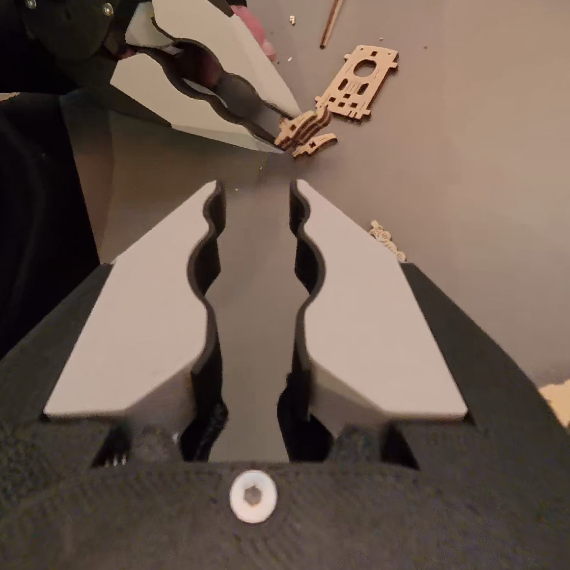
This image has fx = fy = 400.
Of the spot at column 23, row 304 and the spot at column 303, row 332, the one nearer the lens is the spot at column 303, row 332.
Checking the spot at column 400, row 512 against the spot at column 529, row 13, the one with less depth is the spot at column 400, row 512.
Looking through the camera, the spot at column 358, row 45 is about 0.223 m away.
Between the spot at column 292, row 8 and the spot at column 487, row 88, the greater distance from the camera belongs to the spot at column 292, row 8.
Straight-line distance, the spot at column 487, row 88 to the spot at column 400, row 512: 0.207 m.
The vector from the spot at column 23, row 304 to the spot at column 303, row 332 has a length of 0.195 m.
